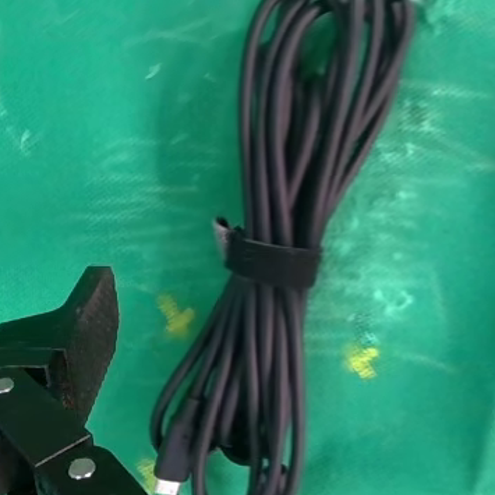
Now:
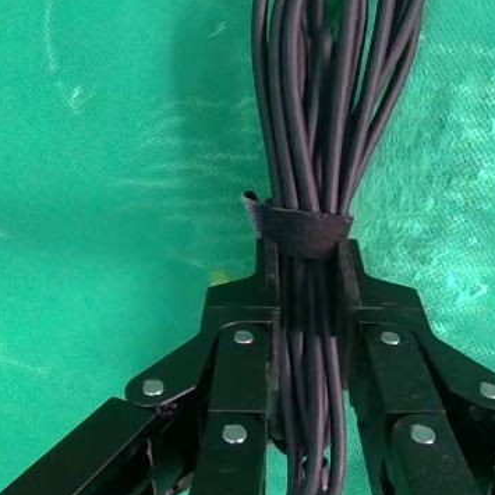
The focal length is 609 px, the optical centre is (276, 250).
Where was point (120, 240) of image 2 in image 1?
[74, 270]
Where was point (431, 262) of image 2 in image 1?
[359, 278]
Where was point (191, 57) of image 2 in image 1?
[128, 100]
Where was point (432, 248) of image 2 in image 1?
[360, 265]
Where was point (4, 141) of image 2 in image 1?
out of view
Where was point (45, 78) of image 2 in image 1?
out of view
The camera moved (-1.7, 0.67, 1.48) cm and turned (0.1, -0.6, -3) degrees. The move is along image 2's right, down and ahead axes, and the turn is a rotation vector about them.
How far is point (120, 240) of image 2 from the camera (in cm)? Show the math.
In image 1: (74, 270)
Lens distortion: small
With the camera's turn undone = (74, 270) rotated by (-0.1, 0.6, 3) degrees = (80, 261)
Disparity in x = 80 − 120 = -40 px
Pixels from centre = 80 − 276 = -196 px
Depth = (focal length × move right − pixels from centre × move ahead) ÷ disparity = (609 × (-1.7) − (-196) × 1.48) ÷ (-40) = (-1035.3 − (-290.08)) ÷ (-40) = -745.22 ÷ (-40) = 18.6 cm
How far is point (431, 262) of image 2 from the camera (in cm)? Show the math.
In image 1: (359, 278)
Lens distortion: small
With the camera's turn undone = (359, 278) rotated by (-0.1, 0.6, 3) degrees = (364, 284)
Disparity in x = 364 − 431 = -67 px
Pixels from centre = 364 − 276 = 88 px
Depth = (focal length × move right − pixels from centre × move ahead) ÷ disparity = (609 × (-1.7) − 88 × 1.48) ÷ (-67) = (-1035.3 − 130.24) ÷ (-67) = -1165.54 ÷ (-67) = 17.4 cm
